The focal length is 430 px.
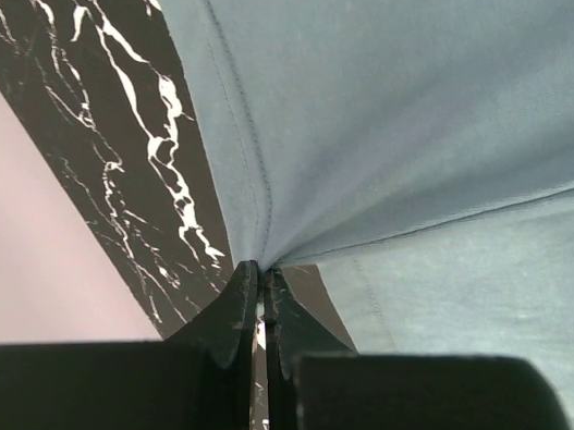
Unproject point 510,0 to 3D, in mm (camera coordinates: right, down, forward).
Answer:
(68, -65, 132)

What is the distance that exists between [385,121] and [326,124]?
2.5cm

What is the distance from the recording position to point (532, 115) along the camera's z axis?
0.475ft

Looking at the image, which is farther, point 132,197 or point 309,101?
point 132,197

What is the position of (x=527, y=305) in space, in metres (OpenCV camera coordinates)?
(0.100, 0.038, 0.180)

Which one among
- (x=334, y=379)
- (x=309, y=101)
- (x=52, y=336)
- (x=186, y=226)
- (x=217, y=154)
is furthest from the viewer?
(x=52, y=336)

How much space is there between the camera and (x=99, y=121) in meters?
0.246

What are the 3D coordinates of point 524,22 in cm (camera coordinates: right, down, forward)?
(7.3, -5.9, 13.3)

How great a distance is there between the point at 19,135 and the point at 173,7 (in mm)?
183

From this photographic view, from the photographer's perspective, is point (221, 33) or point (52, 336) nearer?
point (221, 33)

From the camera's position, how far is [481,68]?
0.144 metres

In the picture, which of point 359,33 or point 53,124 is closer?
point 359,33

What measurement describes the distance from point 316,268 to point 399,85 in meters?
0.104

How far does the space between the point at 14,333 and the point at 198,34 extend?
25.0 cm

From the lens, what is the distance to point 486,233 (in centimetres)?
17.2

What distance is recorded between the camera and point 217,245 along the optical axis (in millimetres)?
253

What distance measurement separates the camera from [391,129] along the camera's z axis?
0.168 meters

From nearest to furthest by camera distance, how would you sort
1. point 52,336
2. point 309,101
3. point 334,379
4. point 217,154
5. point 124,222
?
point 334,379 → point 309,101 → point 217,154 → point 124,222 → point 52,336

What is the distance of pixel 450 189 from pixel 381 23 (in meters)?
0.067

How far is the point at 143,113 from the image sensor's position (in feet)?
0.745

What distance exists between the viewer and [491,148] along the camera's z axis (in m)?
0.155

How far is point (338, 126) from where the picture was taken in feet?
0.585

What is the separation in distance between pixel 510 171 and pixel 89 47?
0.210 metres
